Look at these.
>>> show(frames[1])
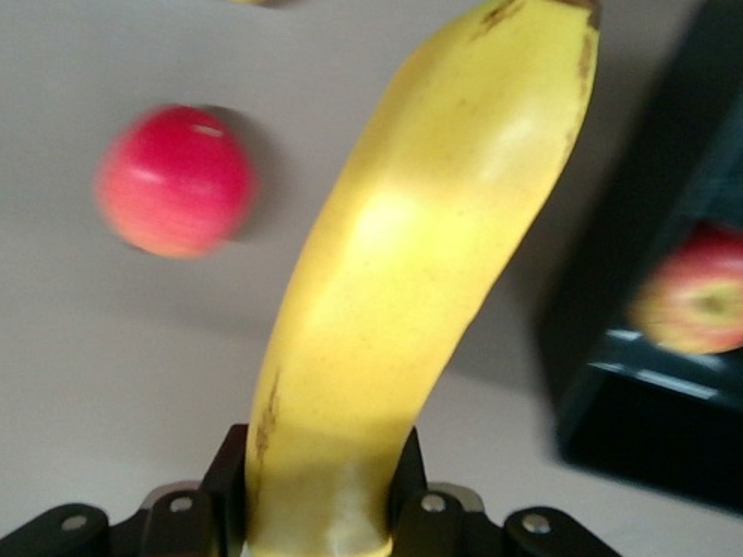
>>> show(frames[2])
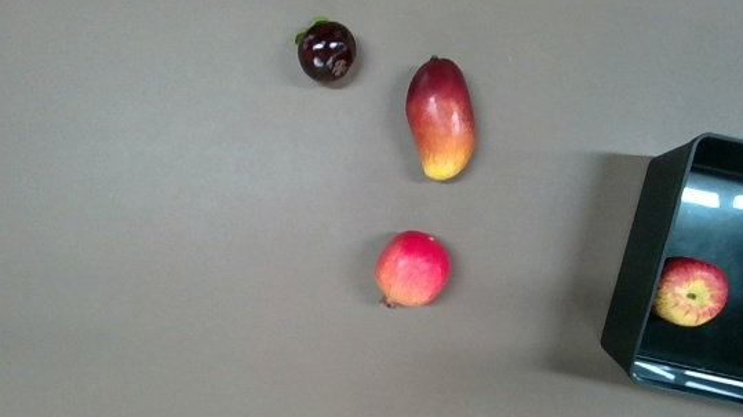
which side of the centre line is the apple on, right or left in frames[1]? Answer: Left.
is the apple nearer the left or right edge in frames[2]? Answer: Right.
